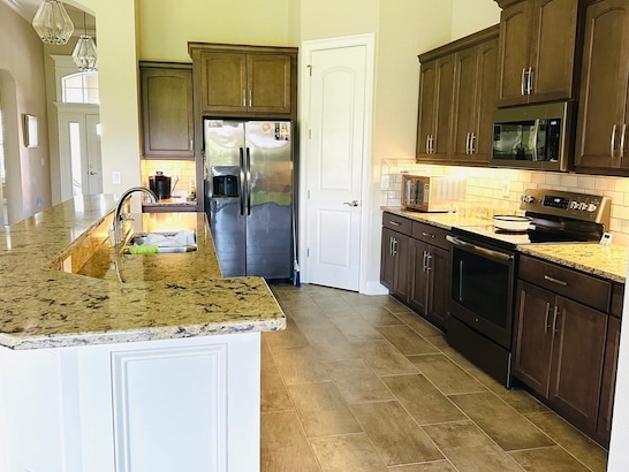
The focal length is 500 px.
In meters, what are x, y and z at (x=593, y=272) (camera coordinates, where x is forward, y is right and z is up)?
(2.42, 1.31, -0.17)

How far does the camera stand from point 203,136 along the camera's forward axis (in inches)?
199

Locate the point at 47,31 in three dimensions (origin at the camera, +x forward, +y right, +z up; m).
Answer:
(4.70, -2.59, 1.98)

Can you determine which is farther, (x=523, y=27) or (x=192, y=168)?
(x=192, y=168)

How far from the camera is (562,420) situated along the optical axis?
9.07 feet

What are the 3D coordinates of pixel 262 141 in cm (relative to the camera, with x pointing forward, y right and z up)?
(507, -54, 97)

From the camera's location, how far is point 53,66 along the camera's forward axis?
8440 mm

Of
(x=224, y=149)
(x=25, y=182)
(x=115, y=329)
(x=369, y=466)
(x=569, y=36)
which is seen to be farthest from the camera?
(x=25, y=182)

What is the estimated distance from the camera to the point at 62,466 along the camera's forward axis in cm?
124

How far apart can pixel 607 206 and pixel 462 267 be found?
3.10 feet

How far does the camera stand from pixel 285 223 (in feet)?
17.5

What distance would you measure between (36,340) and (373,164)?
409cm

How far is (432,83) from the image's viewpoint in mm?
4546

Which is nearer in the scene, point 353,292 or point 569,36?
point 569,36

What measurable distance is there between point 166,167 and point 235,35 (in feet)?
5.49

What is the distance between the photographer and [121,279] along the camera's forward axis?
2.08 m

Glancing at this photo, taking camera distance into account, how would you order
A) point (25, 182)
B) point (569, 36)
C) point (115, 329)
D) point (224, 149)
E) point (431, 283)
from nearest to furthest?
point (115, 329) → point (569, 36) → point (431, 283) → point (224, 149) → point (25, 182)

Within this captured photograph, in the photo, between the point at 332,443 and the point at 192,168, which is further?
the point at 192,168

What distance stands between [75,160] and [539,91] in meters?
7.91

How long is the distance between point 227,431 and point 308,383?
189 cm

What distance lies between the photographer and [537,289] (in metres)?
2.82

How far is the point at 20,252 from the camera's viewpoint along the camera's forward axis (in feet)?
5.77

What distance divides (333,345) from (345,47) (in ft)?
9.43
